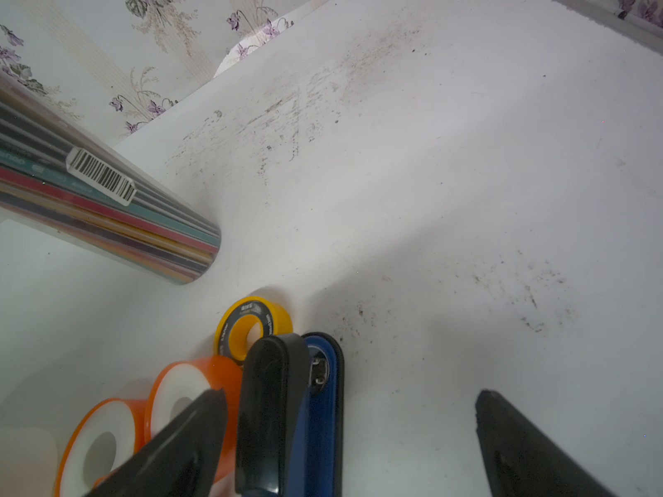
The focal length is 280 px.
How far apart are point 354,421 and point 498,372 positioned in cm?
8.6

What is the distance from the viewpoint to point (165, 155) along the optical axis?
396 millimetres

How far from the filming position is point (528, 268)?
0.533 ft

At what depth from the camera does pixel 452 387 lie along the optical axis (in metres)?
0.15

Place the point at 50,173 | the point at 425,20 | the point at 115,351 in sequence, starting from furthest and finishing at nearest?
the point at 425,20 > the point at 115,351 > the point at 50,173

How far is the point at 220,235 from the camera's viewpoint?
27.8 cm

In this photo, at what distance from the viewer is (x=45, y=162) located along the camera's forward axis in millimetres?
166

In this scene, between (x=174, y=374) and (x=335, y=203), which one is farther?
(x=335, y=203)

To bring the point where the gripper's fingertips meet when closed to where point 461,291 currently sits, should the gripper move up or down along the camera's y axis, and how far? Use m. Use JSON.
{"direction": "up", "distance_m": 0.025}

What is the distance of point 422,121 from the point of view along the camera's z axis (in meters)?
0.24

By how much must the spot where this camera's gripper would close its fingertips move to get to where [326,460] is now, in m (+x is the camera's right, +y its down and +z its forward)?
(-0.007, 0.059, 0.059)

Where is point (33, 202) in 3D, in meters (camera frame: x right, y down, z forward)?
(-0.175, -0.025, 0.172)

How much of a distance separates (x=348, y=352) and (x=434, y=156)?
0.15 m

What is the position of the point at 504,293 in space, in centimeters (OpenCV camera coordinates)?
(10.4, 2.5, 16.2)

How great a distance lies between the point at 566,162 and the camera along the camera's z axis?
0.18 metres

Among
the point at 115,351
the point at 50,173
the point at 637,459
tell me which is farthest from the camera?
the point at 115,351

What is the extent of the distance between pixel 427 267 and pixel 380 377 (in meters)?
0.07

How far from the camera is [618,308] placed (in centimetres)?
13.8

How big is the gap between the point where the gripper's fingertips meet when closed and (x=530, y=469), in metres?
0.05

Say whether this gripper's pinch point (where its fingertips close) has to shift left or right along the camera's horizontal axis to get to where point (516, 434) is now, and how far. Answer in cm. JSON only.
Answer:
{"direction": "right", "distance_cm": 4.4}

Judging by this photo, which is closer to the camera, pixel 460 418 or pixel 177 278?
pixel 460 418

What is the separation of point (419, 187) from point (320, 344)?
0.432 feet

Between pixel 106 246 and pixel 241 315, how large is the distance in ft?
0.36

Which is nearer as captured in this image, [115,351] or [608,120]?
[608,120]

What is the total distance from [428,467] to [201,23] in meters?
0.57

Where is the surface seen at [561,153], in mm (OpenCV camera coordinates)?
(157, -60, 182)

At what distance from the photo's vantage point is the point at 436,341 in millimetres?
166
